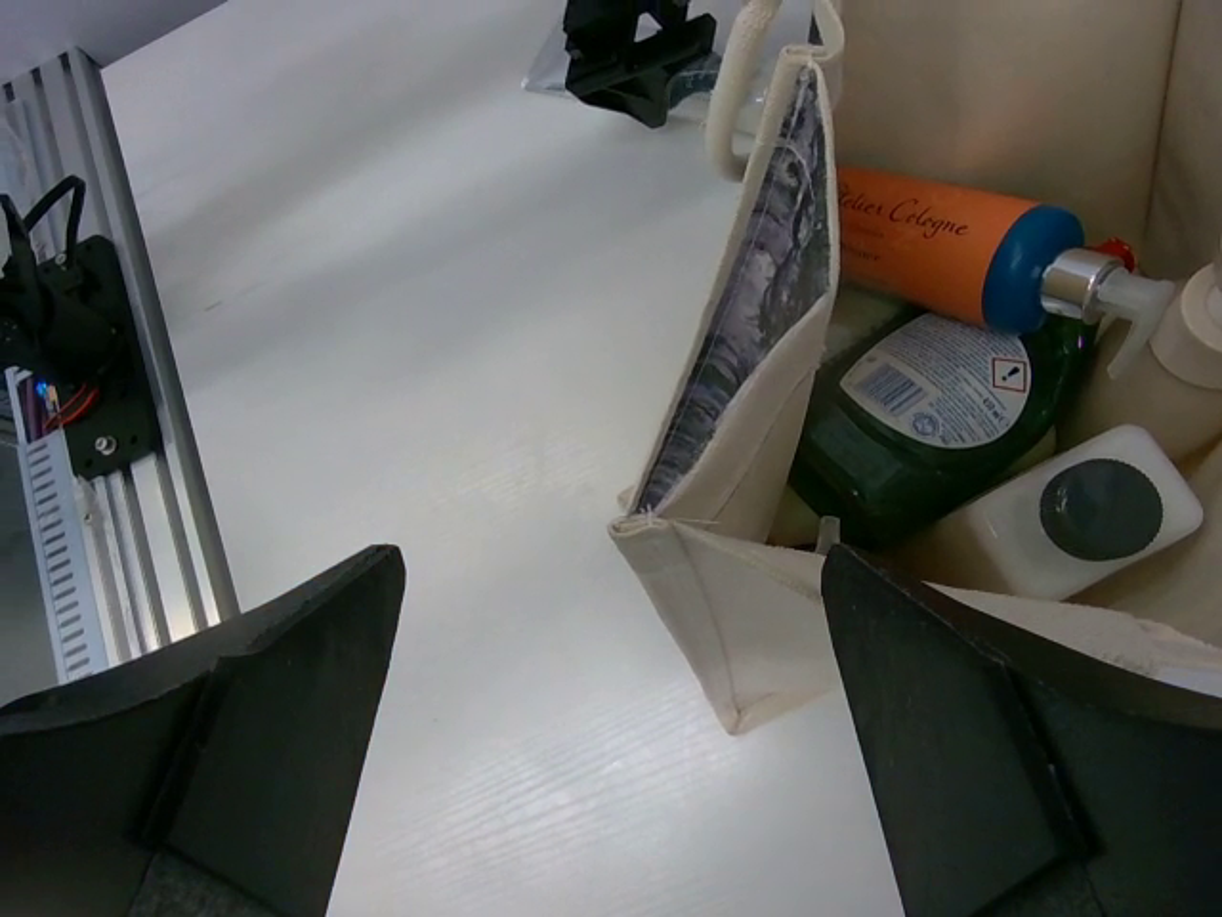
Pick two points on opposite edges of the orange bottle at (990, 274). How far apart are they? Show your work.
True span ≈ 5.4 cm
Endpoints: (975, 323), (1015, 200)
Span in pixels = √((1015 - 975)² + (323 - 200)²) = 129 px
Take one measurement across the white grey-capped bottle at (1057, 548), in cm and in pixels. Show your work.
True span ≈ 4.6 cm
Endpoints: (1021, 477), (1079, 591)
Span in pixels = √((1079 - 1021)² + (591 - 477)²) = 128 px
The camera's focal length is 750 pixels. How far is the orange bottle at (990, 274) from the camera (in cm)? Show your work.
Depth = focal length × true span / span in pixels = 750 × 5.4 / 129 = 31.4 cm
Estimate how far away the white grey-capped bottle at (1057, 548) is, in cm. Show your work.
Depth = focal length × true span / span in pixels = 750 × 4.6 / 128 = 27.0 cm
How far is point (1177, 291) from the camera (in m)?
0.290
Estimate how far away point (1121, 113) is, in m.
0.309
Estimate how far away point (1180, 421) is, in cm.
31.2
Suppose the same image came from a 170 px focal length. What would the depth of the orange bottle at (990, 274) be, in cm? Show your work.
Depth = focal length × true span / span in pixels = 170 × 5.4 / 129 = 7.1 cm
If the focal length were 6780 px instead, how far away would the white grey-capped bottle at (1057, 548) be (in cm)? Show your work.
Depth = focal length × true span / span in pixels = 6780 × 4.6 / 128 = 243.7 cm
